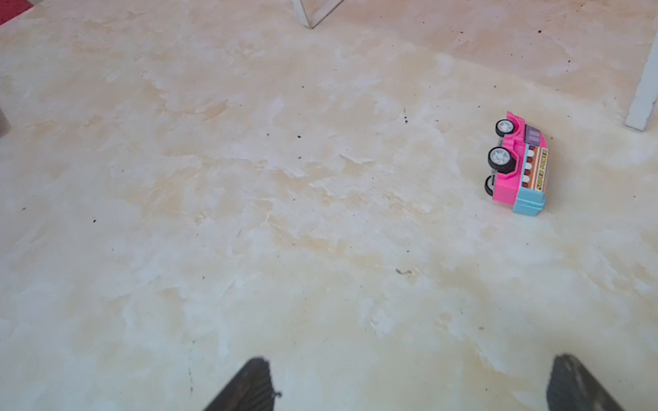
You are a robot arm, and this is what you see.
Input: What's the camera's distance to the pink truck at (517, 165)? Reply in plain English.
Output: Roughly 21.8cm.
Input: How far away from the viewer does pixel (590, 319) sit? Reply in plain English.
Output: It's about 19.2cm away.
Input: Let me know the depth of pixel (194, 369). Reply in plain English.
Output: Its depth is about 25.0cm.
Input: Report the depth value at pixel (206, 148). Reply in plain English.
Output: 33.8cm or so.
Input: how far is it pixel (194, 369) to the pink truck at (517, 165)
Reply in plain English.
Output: 20.1cm or so.
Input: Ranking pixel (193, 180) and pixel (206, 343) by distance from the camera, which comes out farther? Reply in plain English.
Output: Pixel (193, 180) is further away.
